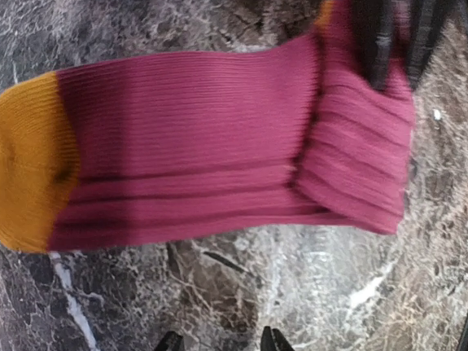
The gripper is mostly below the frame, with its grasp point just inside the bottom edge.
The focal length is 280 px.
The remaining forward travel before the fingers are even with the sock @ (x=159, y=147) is 3.0 cm.
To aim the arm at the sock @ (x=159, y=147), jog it 2.2 cm to the left and 6.4 cm up.
